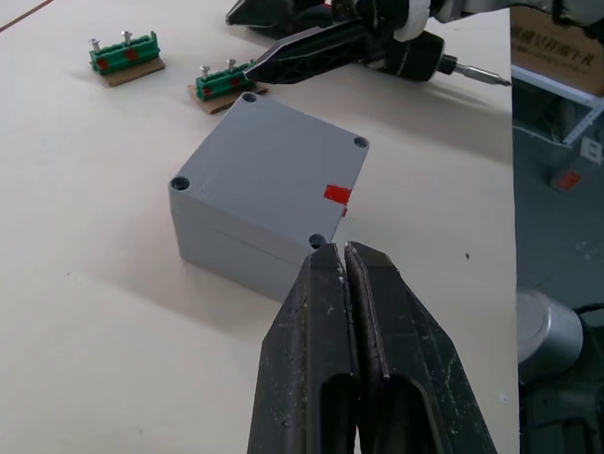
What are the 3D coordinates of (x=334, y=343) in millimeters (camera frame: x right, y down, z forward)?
(5, 19, 63)

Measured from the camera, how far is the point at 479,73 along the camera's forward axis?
0.324 meters

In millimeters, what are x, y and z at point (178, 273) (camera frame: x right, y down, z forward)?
(-63, 24, 200)

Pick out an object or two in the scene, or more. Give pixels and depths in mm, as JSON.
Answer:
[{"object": "electric screwdriver", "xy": [462, 71], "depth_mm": 325}, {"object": "box", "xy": [247, 247], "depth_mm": 173}, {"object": "lid", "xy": [268, 160], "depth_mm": 179}]

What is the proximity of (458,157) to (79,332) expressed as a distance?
0.876ft

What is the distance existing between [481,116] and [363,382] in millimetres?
323

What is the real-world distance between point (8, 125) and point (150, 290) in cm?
14.4

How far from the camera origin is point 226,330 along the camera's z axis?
189mm

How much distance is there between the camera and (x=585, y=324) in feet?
1.145

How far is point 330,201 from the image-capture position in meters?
0.172

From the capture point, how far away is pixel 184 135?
0.254 metres

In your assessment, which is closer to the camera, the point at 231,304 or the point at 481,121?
the point at 231,304

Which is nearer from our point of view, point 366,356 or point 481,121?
point 366,356

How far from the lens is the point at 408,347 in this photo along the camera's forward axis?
6.2 centimetres

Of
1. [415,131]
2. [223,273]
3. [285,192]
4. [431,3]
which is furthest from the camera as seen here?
[415,131]

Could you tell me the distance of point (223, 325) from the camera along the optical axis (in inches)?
7.46

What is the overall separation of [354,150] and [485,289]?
120mm

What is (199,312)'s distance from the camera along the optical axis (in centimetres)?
19.1
